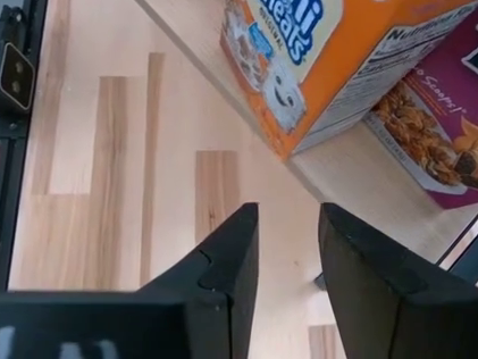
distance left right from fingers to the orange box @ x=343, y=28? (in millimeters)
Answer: 14 mm to the right
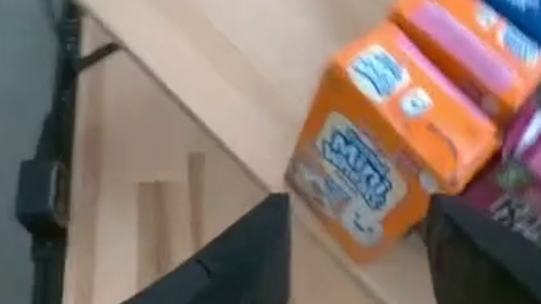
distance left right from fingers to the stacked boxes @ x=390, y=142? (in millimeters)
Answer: 21 mm to the right
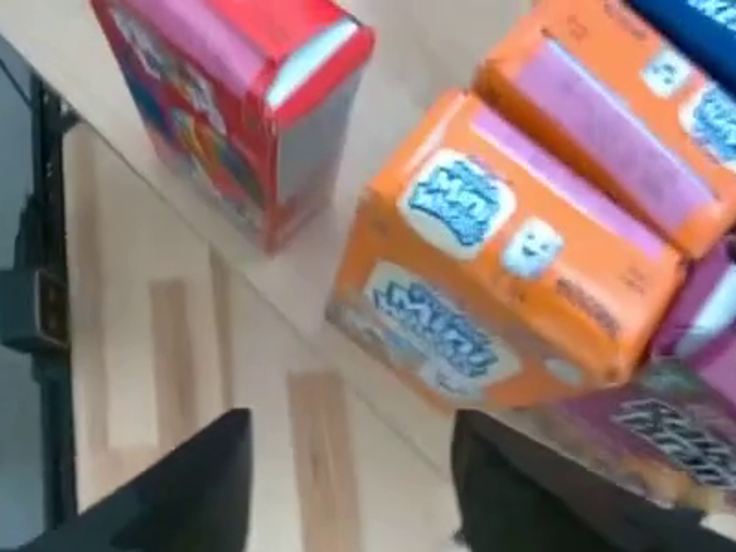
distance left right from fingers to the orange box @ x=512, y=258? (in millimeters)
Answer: 36 mm to the right
